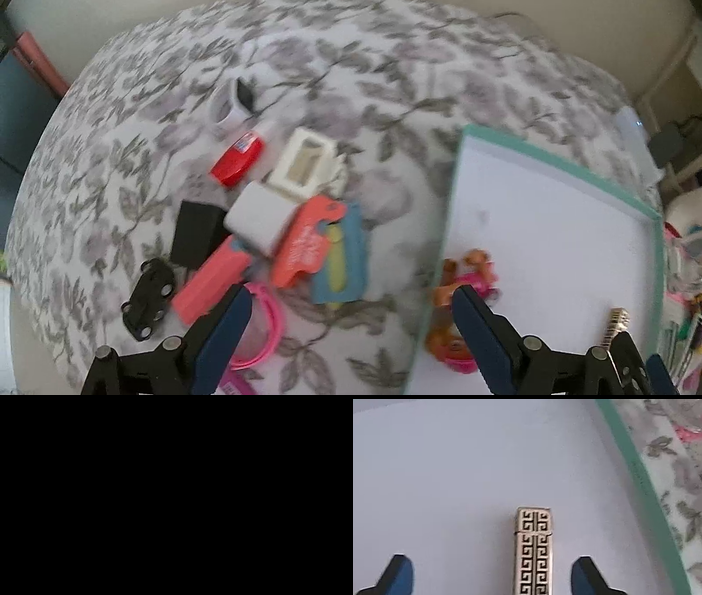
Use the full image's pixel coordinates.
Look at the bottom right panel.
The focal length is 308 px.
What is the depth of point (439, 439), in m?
0.219
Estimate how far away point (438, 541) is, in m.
0.187
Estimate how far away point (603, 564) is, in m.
0.183
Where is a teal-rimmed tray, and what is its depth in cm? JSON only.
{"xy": [623, 447], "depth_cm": 20.1}
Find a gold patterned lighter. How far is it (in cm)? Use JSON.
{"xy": [532, 575], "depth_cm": 16.5}
